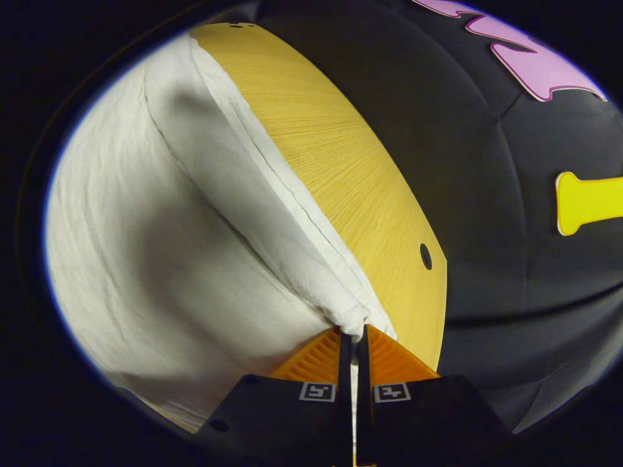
hey which is further back, the surface at (462, 367) or the surface at (387, 277)
Tell me briefly.

That's the surface at (462, 367).

Nearer to camera: the surface at (476, 334), or the surface at (337, 214)? Tell me briefly.

The surface at (337, 214) is closest.

What distance is the surface at (450, 333) from the camera at? Tell me briefly.

The surface at (450, 333) sits about 40.9 cm away.

How far off is the surface at (511, 309) from whoever took this picture? Tell me briefly.

Approximately 31.5 cm.

depth of the surface at (517, 334)
Tell me briefly.

Estimated at 27.9 cm.

How far is the surface at (517, 334) to the surface at (387, 277)? Tell me briefly.

That's roughly 51.8 cm.

